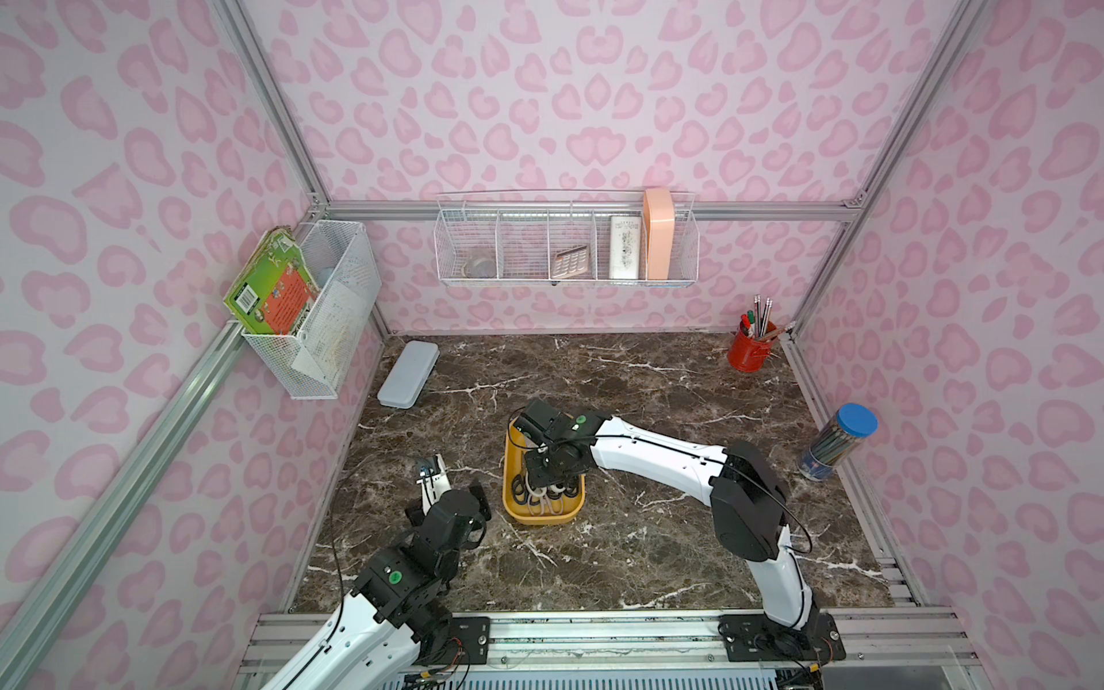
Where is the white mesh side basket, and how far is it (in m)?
(298, 297), 0.795 m
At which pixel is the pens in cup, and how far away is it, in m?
(754, 324), 1.105 m
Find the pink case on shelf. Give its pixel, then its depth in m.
(659, 207), 0.831 m
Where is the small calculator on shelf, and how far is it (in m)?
(575, 260), 0.959 m
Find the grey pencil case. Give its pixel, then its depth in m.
(411, 368), 1.133 m
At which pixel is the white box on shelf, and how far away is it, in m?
(624, 231), 0.935 m
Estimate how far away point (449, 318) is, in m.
1.238
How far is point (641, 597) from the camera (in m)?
0.799
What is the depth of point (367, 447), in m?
1.007
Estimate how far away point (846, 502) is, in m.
0.909
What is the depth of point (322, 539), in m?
0.874
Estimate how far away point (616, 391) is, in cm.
110.2
